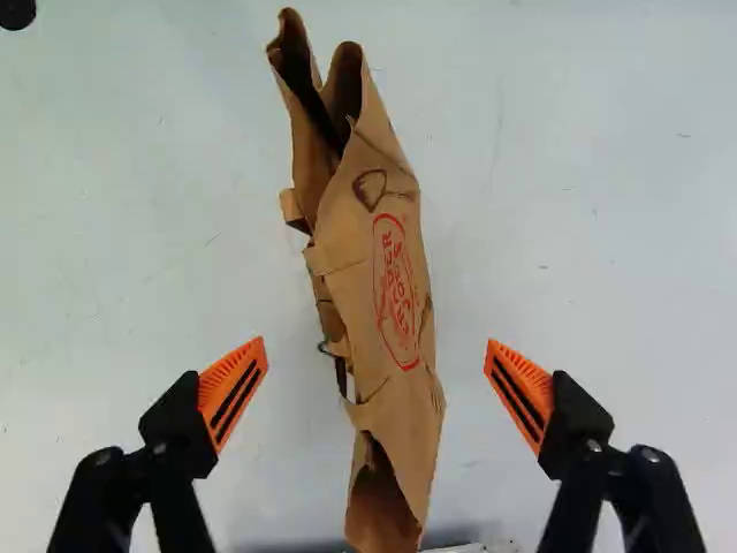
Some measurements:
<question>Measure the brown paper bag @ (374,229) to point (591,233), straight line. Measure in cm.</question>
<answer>About 50.6cm, straight-line.</answer>
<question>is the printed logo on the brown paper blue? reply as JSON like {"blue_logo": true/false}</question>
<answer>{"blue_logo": false}</answer>
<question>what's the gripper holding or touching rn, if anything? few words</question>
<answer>nothing, fingers are empty</answer>
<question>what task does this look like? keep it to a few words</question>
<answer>picking up crumpled brown paper</answer>
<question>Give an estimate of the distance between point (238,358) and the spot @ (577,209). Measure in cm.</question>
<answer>roughly 62.1cm</answer>
